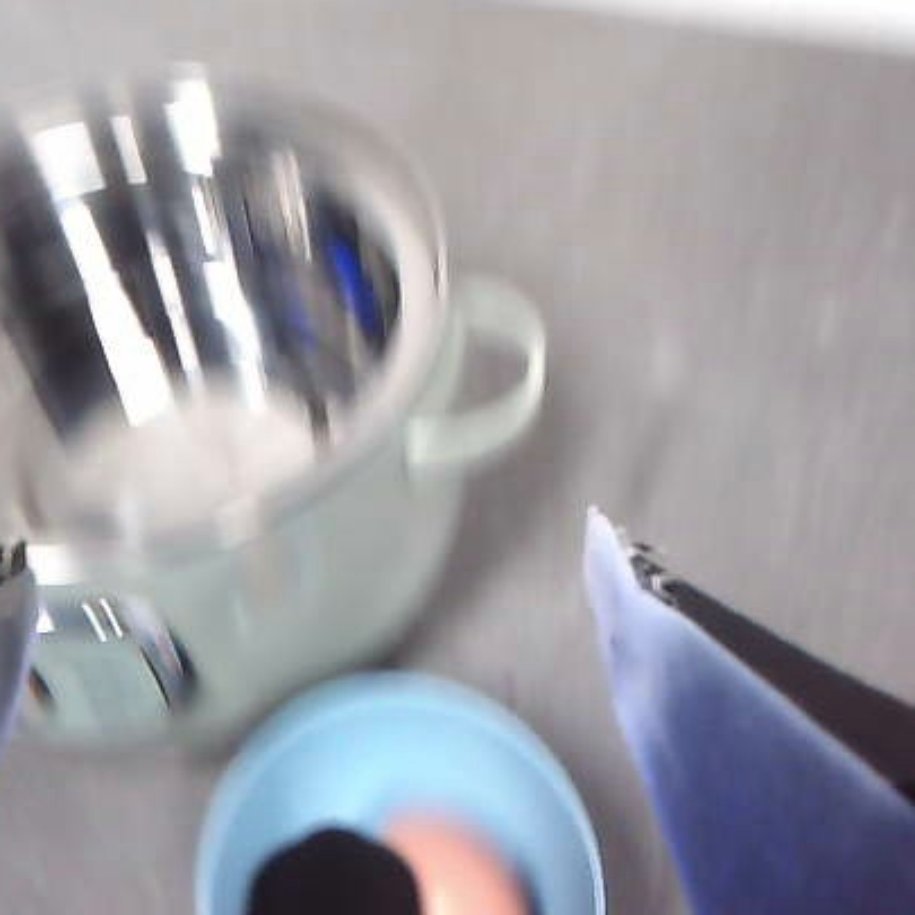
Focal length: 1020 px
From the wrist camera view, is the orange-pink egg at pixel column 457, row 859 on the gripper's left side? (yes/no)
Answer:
no
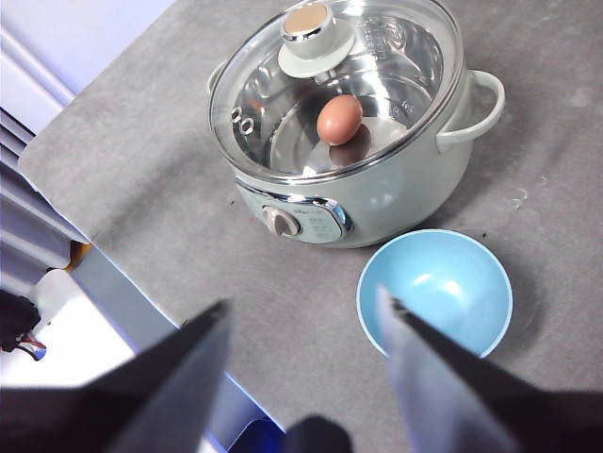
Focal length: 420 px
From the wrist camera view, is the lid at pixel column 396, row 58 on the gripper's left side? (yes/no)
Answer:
no
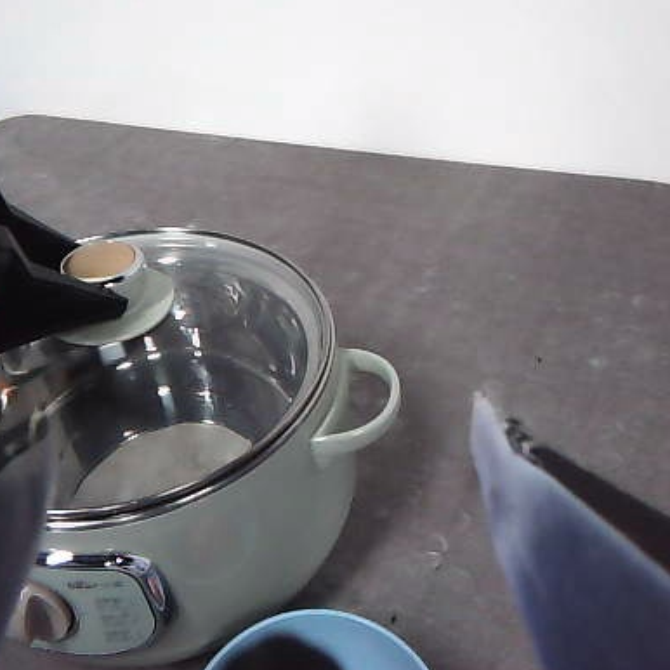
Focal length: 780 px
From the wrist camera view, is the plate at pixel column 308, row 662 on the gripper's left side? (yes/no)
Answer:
no
